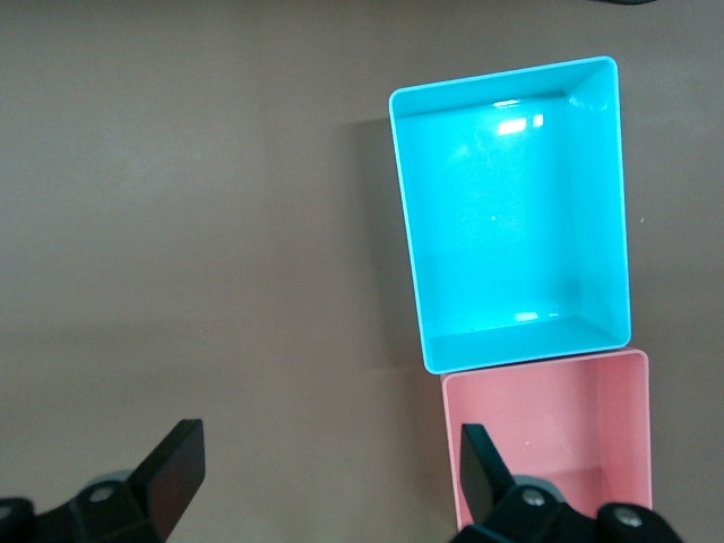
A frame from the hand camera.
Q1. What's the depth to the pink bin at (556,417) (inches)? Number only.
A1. 24.0

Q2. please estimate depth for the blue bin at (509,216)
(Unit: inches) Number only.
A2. 22.6

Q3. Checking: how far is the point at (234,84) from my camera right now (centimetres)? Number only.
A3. 55.2

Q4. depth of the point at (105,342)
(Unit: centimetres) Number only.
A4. 60.7

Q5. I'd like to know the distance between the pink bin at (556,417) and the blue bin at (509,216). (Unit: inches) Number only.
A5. 11.4

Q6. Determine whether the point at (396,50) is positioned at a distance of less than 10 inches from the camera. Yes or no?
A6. no

